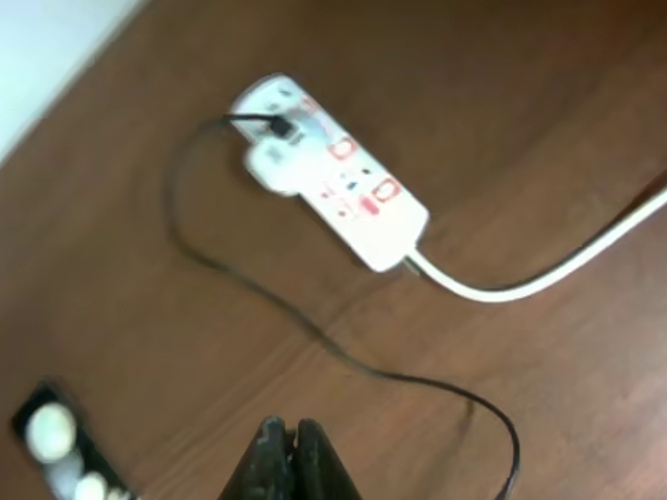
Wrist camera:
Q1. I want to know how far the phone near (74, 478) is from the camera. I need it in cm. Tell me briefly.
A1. 49.2 cm or so.

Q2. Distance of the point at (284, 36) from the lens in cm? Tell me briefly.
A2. Estimated at 51.4 cm.

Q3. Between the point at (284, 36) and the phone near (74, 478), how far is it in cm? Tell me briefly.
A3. Looks like 48.5 cm.

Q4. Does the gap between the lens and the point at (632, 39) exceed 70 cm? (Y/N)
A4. N

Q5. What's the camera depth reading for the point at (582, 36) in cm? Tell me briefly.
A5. Roughly 44.6 cm.

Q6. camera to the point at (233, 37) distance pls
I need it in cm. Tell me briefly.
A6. It's about 52.9 cm away.

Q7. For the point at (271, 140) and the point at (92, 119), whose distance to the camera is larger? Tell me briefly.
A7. That's the point at (92, 119).

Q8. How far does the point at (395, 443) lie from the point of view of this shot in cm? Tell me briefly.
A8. About 43.2 cm.

